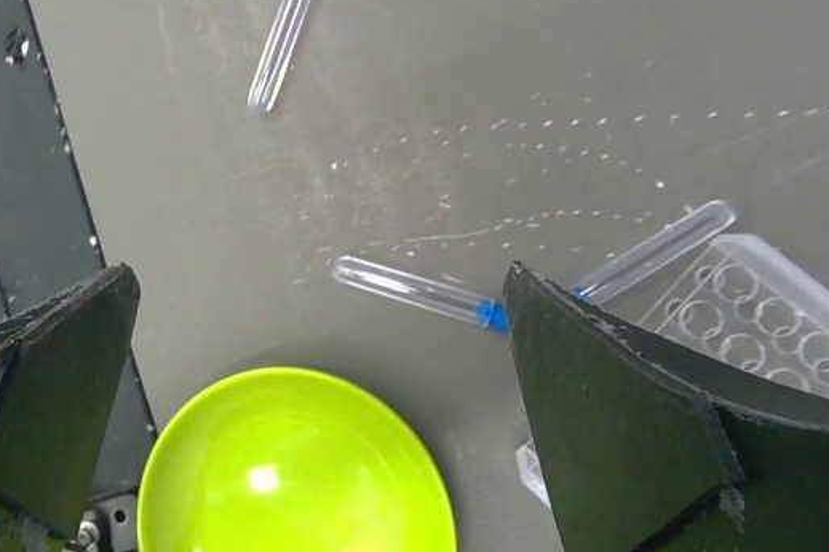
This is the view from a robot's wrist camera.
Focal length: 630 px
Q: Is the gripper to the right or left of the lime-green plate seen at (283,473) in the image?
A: right
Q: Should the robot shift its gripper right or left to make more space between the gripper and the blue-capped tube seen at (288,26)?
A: right
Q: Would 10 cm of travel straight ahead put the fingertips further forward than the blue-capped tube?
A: no
